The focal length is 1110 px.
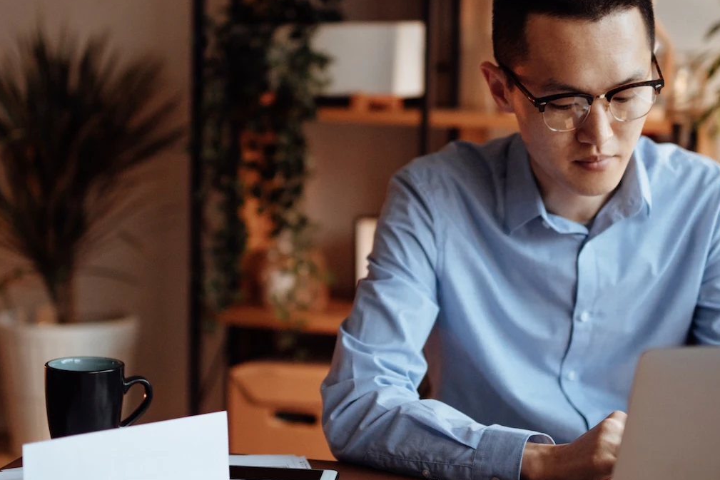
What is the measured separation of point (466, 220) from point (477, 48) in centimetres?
137

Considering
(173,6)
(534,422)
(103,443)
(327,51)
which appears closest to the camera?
(103,443)

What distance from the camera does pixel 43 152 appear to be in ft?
9.94

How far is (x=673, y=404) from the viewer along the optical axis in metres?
0.98

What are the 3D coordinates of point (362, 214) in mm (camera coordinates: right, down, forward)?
(8, -75, 3230)

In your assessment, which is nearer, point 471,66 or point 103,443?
point 103,443

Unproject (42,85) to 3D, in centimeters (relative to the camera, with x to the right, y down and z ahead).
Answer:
(-87, -43, 304)

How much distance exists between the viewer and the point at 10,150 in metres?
3.08

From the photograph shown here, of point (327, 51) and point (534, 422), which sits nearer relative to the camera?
point (534, 422)

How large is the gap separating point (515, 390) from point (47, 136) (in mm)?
1823

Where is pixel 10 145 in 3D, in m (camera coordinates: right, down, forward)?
(-0.97, -0.26, 3.08)

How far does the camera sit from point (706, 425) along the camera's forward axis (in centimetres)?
99

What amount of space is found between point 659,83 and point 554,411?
0.51 meters

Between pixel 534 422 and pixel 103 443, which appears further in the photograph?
pixel 534 422

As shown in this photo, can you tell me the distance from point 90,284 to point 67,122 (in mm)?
647

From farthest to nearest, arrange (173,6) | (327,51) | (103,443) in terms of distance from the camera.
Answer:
(173,6), (327,51), (103,443)

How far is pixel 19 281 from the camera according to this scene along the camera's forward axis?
3547 mm

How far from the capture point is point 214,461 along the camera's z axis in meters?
1.19

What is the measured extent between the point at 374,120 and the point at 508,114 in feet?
1.12

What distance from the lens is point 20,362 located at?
2989mm

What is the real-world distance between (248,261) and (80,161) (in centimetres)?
54

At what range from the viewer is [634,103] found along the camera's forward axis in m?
1.49

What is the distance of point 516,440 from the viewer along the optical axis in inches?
50.8
